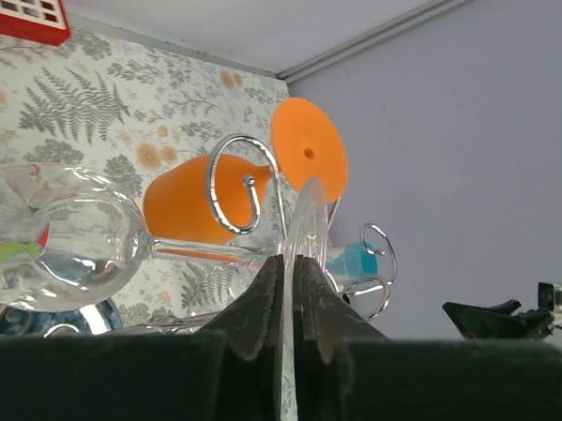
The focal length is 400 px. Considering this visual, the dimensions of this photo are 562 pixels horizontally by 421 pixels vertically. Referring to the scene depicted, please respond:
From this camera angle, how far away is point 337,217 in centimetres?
103.1

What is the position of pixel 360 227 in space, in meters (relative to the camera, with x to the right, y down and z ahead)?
(0.201, 0.042, 1.005)

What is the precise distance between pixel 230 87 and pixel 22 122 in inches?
16.77

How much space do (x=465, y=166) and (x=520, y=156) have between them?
107 mm

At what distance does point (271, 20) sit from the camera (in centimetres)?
72.8

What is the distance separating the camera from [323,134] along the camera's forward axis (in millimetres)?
289

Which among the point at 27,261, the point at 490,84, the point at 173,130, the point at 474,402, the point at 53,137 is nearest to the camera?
the point at 474,402

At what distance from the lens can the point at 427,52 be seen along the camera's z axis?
0.869 meters

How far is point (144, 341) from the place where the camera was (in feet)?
0.112

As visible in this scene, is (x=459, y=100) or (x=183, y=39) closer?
(x=183, y=39)

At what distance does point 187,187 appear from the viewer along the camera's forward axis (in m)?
0.333

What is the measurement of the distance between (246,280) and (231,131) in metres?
0.285

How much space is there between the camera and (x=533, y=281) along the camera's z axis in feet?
2.698

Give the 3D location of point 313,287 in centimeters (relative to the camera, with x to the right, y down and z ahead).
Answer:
(0.9, 2.0, 10.7)

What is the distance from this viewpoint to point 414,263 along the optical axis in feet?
3.115

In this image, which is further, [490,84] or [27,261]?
[490,84]

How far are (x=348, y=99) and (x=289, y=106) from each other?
2.452 feet

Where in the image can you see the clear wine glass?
(41, 233)
